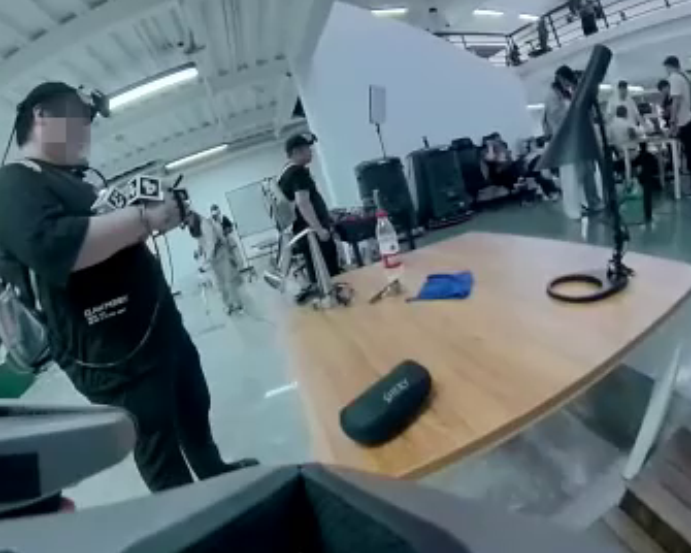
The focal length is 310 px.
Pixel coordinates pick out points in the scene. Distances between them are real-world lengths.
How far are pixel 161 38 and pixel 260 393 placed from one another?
3198mm

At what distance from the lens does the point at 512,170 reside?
4.54m

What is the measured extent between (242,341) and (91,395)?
2.42 m

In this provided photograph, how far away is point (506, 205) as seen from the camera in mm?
4689

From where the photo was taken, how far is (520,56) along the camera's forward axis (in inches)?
208.17

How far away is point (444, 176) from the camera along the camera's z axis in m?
4.18

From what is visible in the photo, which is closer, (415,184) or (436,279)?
(436,279)

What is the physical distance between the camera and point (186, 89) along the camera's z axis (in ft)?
10.59

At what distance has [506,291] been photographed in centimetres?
77.8

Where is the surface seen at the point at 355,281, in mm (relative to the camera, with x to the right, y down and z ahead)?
(40, 19, 1184)

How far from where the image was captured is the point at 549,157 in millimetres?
610

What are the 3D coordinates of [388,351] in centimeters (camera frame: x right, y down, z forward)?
(9.2, 15.4, 63.6)

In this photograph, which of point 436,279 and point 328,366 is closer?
point 328,366

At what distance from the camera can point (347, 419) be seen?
0.40 meters

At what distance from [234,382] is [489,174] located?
184.59 inches

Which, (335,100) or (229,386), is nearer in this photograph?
(229,386)

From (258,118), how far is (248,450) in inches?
194.03

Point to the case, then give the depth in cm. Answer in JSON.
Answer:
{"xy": [386, 401], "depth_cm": 40.5}
